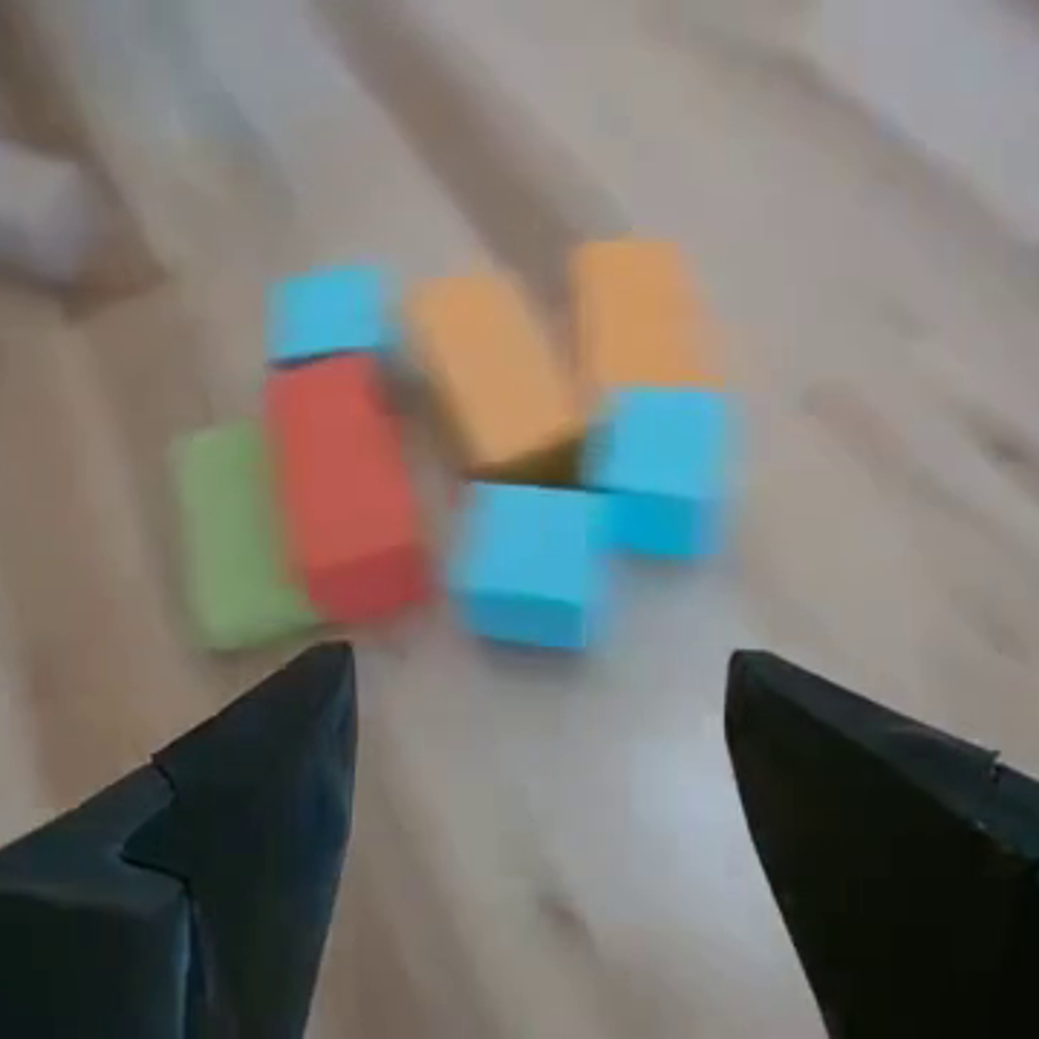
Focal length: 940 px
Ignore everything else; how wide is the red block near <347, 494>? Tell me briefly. The red block near <347, 494> is roughly 3.2 centimeters across.
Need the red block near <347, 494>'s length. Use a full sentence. The overall length of the red block near <347, 494> works out to 6.7 centimeters.
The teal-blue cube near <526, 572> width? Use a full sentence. The width across the teal-blue cube near <526, 572> works out to 3.3 centimeters.
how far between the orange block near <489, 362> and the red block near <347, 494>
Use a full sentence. The 3D distance between the orange block near <489, 362> and the red block near <347, 494> comes to 5.0 centimeters.
